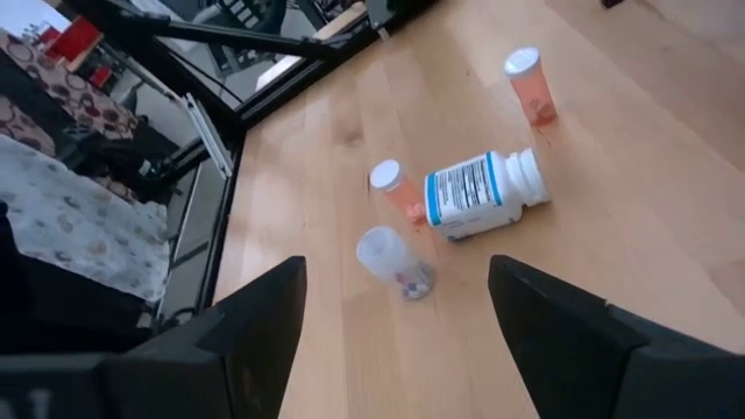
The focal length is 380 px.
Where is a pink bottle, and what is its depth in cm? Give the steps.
Pixel: (389, 180)
Edges: (392, 202), (412, 183)
Apparent size = sqrt((412 - 392)^2 + (202 - 183)^2) = 28 px
Actual size: about 2.2 cm
Distance = focal length * actual size / apparent size = 380 * 2.2 / 28 = 29.9 cm
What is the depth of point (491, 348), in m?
0.238
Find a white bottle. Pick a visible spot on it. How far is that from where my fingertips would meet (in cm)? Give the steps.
Where the fingertips would meet: pixel (406, 274), depth: about 10.9 cm
White bottle: pixel (480, 191), depth: about 26.3 cm
Forward = object depth - fingertip depth = 26.3 - 10.9 = 15.4 cm
Right of the fingertips: about 6.6 cm
Down from the fingertips: about -3.1 cm
Distance = sqrt(forward^2 + right^2 + down^2) = sqrt(15.4^2 + 6.6^2 + (-3.1)^2) = 17.0 cm
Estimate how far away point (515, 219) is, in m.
0.268
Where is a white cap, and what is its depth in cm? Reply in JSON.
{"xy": [524, 59], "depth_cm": 27.5}
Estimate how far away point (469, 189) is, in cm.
26.9
